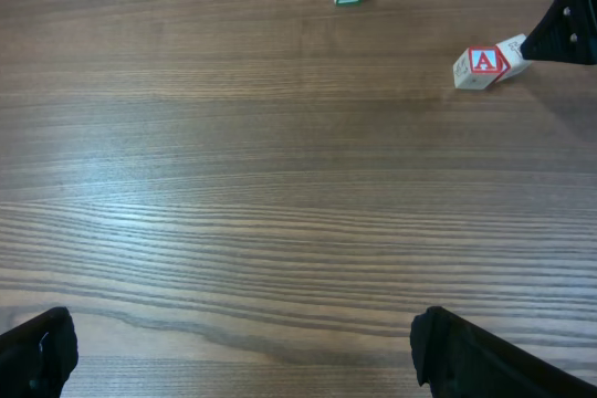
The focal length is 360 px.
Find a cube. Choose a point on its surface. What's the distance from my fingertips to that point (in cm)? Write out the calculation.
Where the fingertips would meet: pixel (246, 326), depth ≈ 9.5 cm
Cube: pixel (481, 65), depth ≈ 34.7 cm
Forward = object depth - fingertip depth = 34.7 - 9.5 = 25.2 cm
Right of the fingertips ≈ 22.7 cm
Down from the fingertips ≈ -16.5 cm
Total distance = sqrt(forward^2 + right^2 + down^2) = sqrt(25.2^2 + 22.7^2 + (-16.5)^2) = 37.7 cm
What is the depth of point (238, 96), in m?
0.396
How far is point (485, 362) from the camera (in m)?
0.069
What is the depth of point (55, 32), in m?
0.433
